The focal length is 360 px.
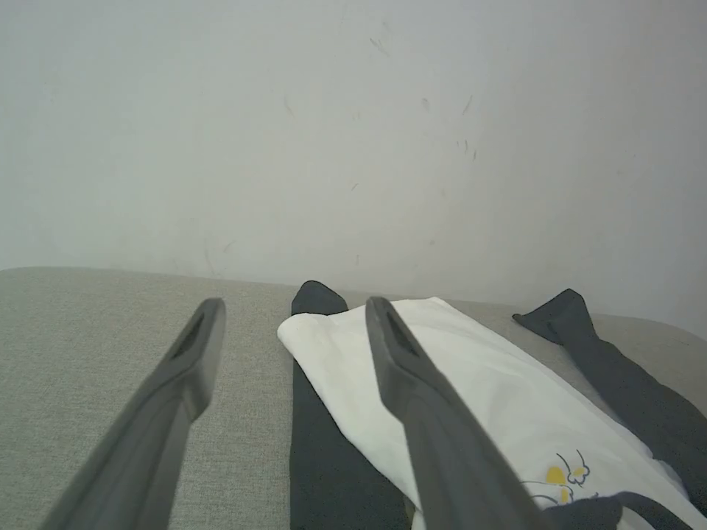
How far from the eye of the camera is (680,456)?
302 mm

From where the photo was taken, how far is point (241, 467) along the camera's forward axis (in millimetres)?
233

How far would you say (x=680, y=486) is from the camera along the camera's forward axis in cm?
28.4

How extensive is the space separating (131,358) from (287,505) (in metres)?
0.186

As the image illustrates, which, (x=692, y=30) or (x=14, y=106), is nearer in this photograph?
(x=14, y=106)

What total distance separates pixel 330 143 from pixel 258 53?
16.1 centimetres

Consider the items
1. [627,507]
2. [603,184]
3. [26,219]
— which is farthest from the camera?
[603,184]

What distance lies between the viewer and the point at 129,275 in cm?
44.7

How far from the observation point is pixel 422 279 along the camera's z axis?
27.09 inches

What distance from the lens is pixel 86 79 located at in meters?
0.451

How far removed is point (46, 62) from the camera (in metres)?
0.431

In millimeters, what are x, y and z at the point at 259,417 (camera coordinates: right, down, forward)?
(-71, 116, 270)

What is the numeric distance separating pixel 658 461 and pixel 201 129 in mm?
617

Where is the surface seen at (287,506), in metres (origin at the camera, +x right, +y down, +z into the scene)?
(-0.040, 0.148, 0.219)

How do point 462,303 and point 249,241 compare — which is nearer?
point 462,303

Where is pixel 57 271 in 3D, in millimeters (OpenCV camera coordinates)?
(-391, 9, 430)

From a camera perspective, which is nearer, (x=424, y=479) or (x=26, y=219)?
(x=424, y=479)

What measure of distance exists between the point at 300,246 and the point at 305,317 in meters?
0.273

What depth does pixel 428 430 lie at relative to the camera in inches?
2.65

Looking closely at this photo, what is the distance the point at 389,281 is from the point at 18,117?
64.5 cm

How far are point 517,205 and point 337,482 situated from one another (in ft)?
1.855

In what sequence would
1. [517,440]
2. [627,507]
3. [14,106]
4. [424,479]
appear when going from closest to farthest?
[424,479] < [627,507] < [517,440] < [14,106]

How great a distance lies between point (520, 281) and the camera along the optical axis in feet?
2.386
